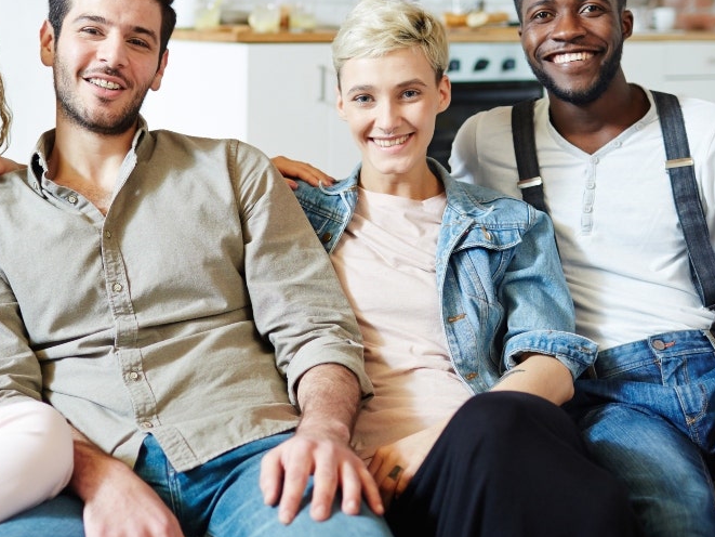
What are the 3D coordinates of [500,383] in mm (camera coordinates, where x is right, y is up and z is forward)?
(206, -167, 1638)

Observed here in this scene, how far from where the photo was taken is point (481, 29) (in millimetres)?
4062

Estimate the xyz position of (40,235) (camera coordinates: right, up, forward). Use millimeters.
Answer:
(-456, 47, 1583)

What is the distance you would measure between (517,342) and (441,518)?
422mm

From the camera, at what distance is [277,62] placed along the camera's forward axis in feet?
11.8

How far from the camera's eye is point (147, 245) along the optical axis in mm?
1615

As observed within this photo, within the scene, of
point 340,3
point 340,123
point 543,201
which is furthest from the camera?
point 340,3

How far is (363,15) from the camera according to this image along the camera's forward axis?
5.78 feet

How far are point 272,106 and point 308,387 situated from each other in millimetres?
2193

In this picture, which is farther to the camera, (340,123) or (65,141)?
(340,123)

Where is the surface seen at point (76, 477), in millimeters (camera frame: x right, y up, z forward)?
(-363, -271, 1428)

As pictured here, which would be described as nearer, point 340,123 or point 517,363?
point 517,363

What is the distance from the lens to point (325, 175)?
195 cm

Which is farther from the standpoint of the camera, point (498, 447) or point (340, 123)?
point (340, 123)

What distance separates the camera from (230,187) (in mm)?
1692

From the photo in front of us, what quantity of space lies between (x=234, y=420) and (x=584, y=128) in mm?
829

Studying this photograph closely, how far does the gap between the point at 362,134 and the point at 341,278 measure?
0.77 ft

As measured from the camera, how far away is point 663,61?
173 inches

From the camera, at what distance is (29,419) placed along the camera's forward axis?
1.36 metres

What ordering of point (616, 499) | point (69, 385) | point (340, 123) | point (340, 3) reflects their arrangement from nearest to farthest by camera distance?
point (616, 499) → point (69, 385) → point (340, 123) → point (340, 3)

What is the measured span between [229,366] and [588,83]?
80cm

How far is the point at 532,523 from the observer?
131cm

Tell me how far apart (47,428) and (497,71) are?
3022 millimetres
